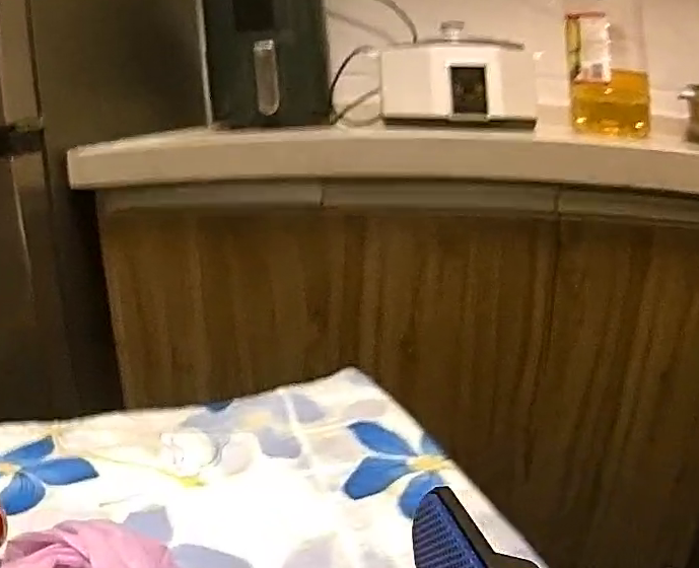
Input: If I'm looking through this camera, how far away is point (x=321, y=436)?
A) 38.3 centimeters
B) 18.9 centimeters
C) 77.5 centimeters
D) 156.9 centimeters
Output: A
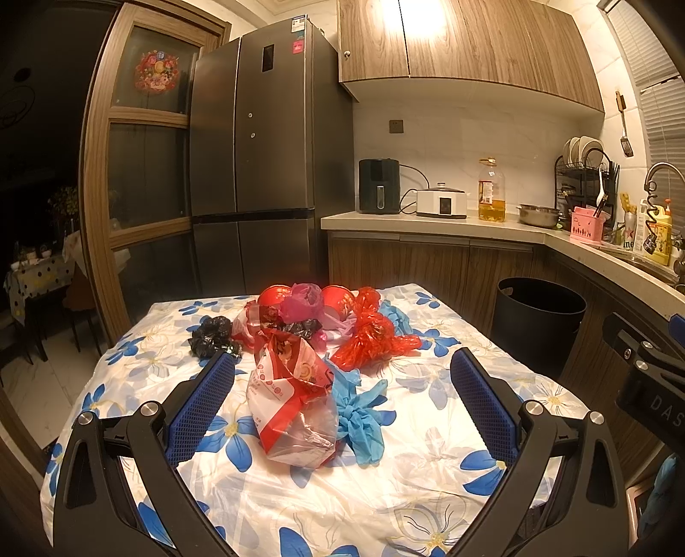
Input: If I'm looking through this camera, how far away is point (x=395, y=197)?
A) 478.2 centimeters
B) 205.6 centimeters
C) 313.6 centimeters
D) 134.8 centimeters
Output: D
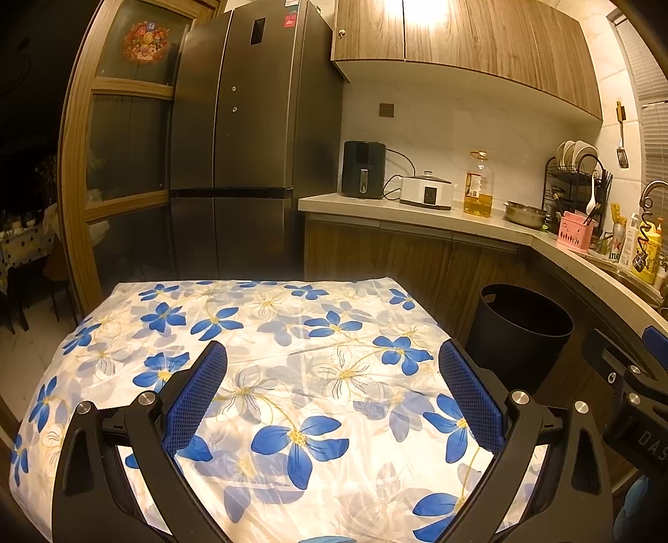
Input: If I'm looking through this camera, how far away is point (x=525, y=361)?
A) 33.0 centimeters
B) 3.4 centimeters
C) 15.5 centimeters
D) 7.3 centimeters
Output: A
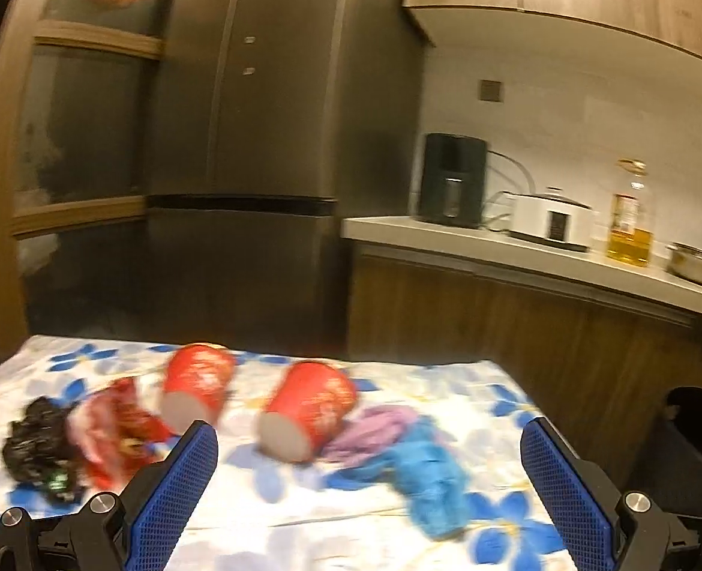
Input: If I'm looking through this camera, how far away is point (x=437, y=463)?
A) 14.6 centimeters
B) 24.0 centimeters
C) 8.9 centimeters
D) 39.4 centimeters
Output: B
